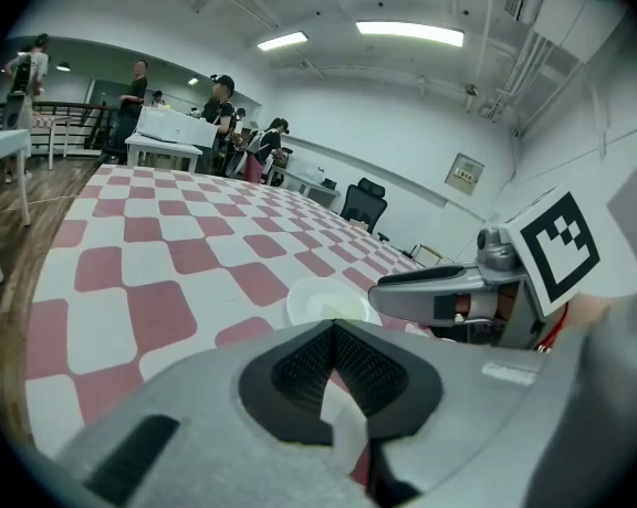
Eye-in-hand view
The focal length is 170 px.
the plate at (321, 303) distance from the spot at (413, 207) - 2.73 m
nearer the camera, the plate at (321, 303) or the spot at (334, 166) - The plate at (321, 303)
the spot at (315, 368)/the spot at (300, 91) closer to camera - The spot at (315, 368)
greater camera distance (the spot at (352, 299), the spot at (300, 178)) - The spot at (300, 178)
